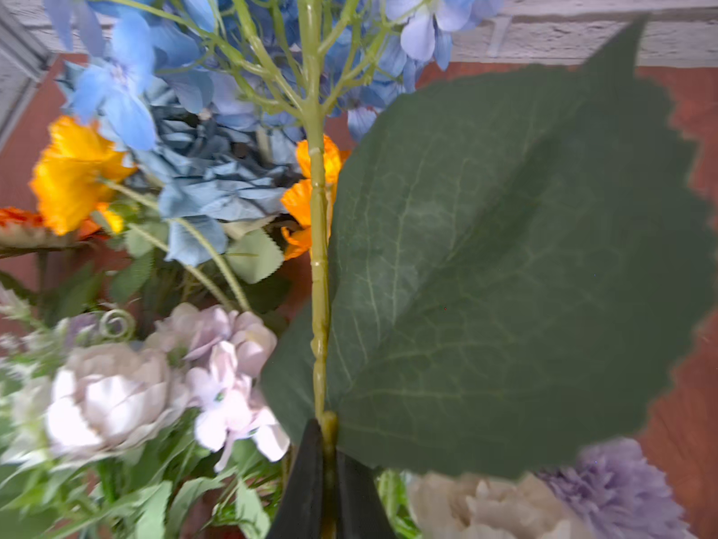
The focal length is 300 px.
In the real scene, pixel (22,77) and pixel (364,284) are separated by 64.2 centimetres, point to point.
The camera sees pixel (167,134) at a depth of 16.4 centimetres.
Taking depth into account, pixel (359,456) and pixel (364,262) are 4.9 centimetres apart.
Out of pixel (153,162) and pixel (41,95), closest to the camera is pixel (153,162).
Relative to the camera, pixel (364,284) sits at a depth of 9.3 centimetres.
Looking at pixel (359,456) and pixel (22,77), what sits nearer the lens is pixel (359,456).
